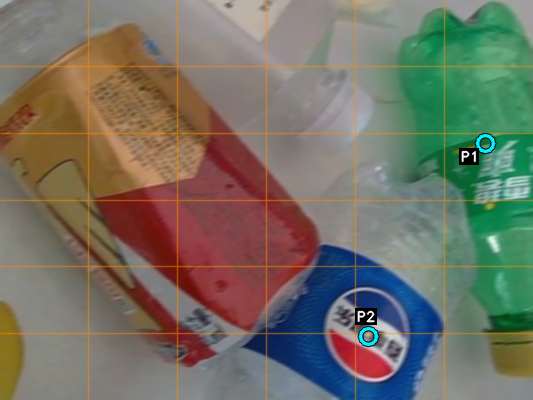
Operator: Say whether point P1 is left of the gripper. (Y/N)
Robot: N.
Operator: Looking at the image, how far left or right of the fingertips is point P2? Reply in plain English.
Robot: Something like 24 mm right.
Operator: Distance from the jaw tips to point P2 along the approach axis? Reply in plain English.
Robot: 47 mm from the fingertips.
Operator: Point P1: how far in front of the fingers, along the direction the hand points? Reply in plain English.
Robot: 127 mm ahead.
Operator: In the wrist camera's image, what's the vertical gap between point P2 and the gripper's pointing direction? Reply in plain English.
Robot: 52 mm down in the tool frame.
